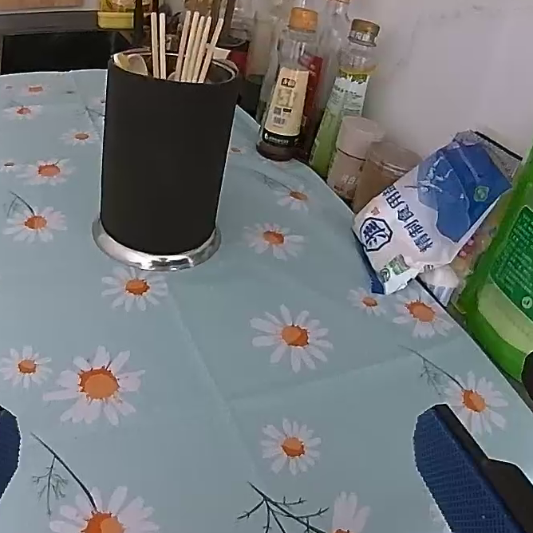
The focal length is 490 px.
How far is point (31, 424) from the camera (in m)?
0.283
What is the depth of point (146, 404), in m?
0.312
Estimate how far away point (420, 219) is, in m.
0.453
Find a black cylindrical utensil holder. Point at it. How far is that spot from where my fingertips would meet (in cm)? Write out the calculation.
Where the fingertips would meet: at (219, 402), depth ≈ 13.1 cm
Black cylindrical utensil holder: at (167, 135), depth ≈ 35.4 cm
Forward = object depth - fingertip depth = 35.4 - 13.1 = 22.3 cm
Right of the fingertips ≈ -3.9 cm
Down from the fingertips ≈ -13.7 cm
Straight-line distance = sqrt(forward^2 + right^2 + down^2) = sqrt(22.3^2 + (-3.9)^2 + (-13.7)^2) = 26.5 cm
